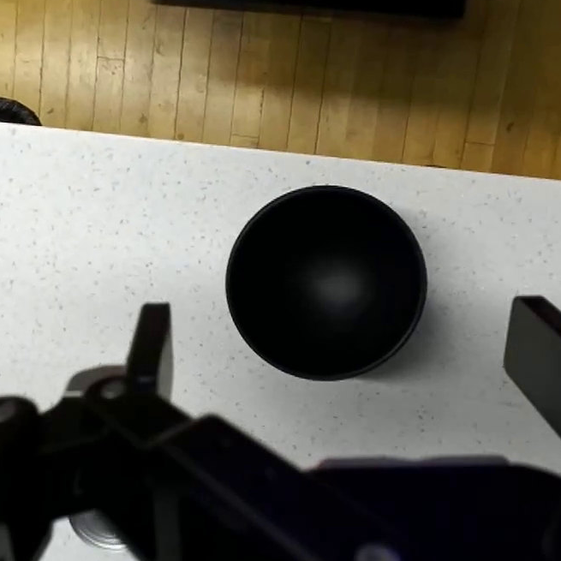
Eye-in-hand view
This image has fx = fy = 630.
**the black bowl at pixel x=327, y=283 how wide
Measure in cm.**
12.3 cm.

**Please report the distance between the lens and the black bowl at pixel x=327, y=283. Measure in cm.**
44.2 cm.

